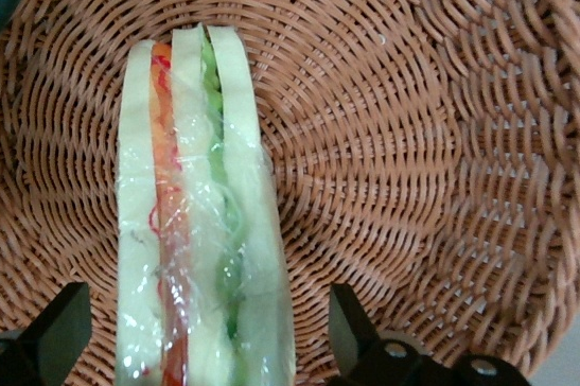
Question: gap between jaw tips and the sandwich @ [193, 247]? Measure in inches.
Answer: 2.0 inches in a straight line.

